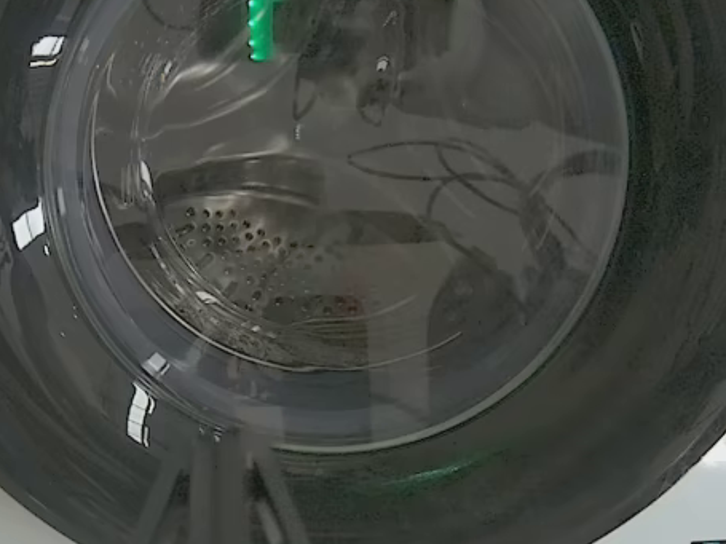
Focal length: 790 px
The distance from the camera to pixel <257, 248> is 16.5 inches.
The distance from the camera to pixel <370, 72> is 15.3 inches.
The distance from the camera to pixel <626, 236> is 15.5 inches.
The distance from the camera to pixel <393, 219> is 16.2 inches.
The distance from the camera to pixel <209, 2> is 14.6 inches.
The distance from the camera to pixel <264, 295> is 16.8 inches.
